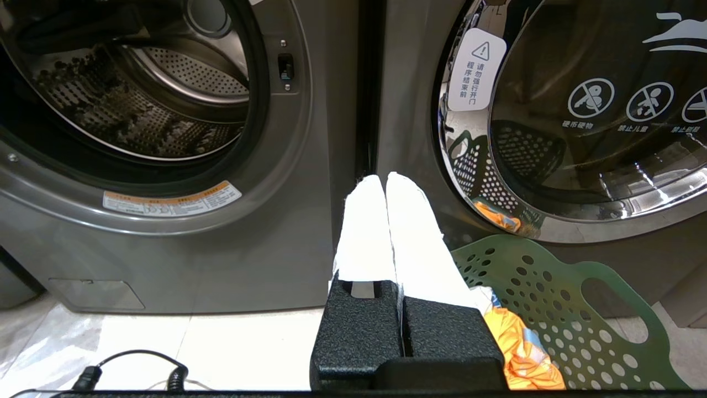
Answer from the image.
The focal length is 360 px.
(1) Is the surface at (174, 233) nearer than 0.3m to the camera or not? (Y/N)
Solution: N
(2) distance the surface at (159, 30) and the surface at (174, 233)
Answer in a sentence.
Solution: I get 0.550m.
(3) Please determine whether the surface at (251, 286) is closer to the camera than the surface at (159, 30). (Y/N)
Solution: Y
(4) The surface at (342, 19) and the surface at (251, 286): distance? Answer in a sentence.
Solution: It comes to 0.538m.
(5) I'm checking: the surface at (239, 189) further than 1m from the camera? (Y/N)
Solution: N
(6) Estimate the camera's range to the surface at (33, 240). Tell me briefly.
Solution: 0.614m.
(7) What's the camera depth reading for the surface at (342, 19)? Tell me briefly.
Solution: Estimated at 0.418m.
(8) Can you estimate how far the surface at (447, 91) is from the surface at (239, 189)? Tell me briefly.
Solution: Around 0.367m, point to point.
